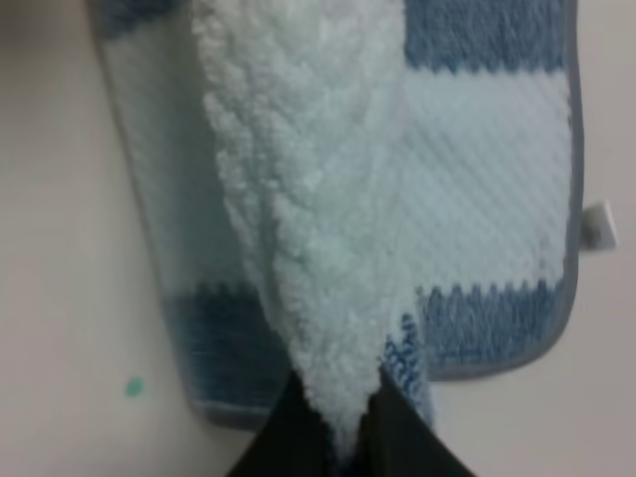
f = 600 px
the small white tag range from camera ... 246 mm
the small white tag overall length ... 19 mm
